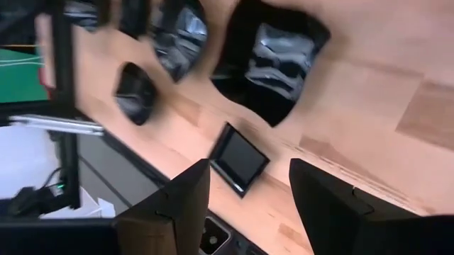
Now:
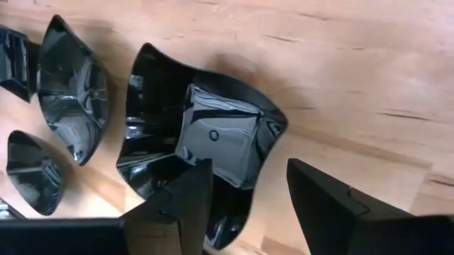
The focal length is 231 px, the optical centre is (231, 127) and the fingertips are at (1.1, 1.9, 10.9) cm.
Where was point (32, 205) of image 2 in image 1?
[132, 116]
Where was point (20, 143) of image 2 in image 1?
[131, 71]
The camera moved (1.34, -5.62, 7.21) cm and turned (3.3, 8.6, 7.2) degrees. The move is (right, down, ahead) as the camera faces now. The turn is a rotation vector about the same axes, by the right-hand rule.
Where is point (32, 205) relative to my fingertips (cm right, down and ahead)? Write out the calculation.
In image 1: (132, 116)
Lens distortion: small
Corrected for the turn = (132, 116) rotated by (-3.3, -8.6, -7.2) degrees = (88, 145)
Parallax in y = 145 − 205 = -60 px
Pixels from centre = 145 − 127 = 18 px
Depth = (focal length × move down − pixels from centre × move ahead) ÷ parallax = (231 × (-5.62) − 18 × 7.21) ÷ (-60) = (-1298.22 − 129.78) ÷ (-60) = -1428 ÷ (-60) = 23.8 cm
Right of the camera ≈ -20.8 cm
Down from the camera ≈ 8.1 cm
From the fingertips = (right, down, depth) − fingertips = (-20.8, 8.1, 23.8) − (1.1, 1.9, 10.9) = (-21.9, 6.2, 12.9) cm
Between the fingers? no
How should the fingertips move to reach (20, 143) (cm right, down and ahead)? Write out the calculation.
In image 1: (131, 71)
Lens distortion: small
Corrected for the turn = (131, 71) rotated by (-3.3, -8.6, -7.2) degrees = (82, 97)
Parallax in x = 82 − 20 = 62 px
Pixels from centre = 82 − 231 = -149 px
Depth = (focal length × move right − pixels from centre × move ahead) ÷ parallax = (231 × 1.34 − (-149) × 7.21) ÷ 62 = (309.54 − (-1074.29)) ÷ 62 = 1383.83 ÷ 62 = 22.3 cm
Right of the camera ≈ -20.7 cm
Down from the camera ≈ 1.6 cm
From the fingertips = (right, down, depth) − fingertips = (-20.7, 1.6, 22.3) − (1.1, 1.9, 10.9) = (-21.8, -0.3, 11.4) cm
Between the fingers? no
